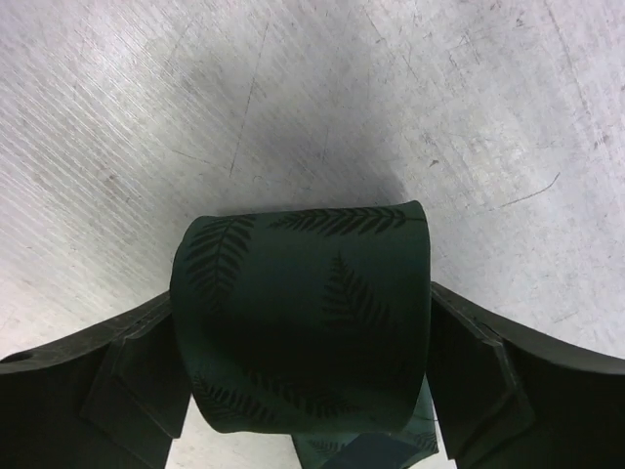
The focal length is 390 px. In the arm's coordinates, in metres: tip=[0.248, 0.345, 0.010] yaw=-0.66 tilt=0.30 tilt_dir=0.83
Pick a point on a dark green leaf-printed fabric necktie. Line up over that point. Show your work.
Dark green leaf-printed fabric necktie: pixel (303, 307)
Spot straight below the gripper: (302, 281)
Error right in the picture: about 0.000 m
Error up in the picture: about 0.029 m (measured parallel to the ground, though from here the point appears below the landing spot)
Picture right, in the arm's axes = (cos(yaw), sin(yaw)) = (cos(-0.66), sin(-0.66)) = (0.790, -0.613)
Picture up, in the arm's axes = (-sin(yaw), cos(yaw)) = (0.613, 0.790)
Move = error right * picture right + error up * picture up = 0.000 * (0.790, -0.613) + 0.029 * (0.613, 0.790) = (0.018, 0.023) m
Goal = tip + move = (0.248, 0.345) + (0.018, 0.023) = (0.266, 0.368) m
Length of the move = sqrt(0.018^2 + 0.023^2) = 0.029 m
Already lined up (within 0.02 m)? 0.029 >= 0.02, so no
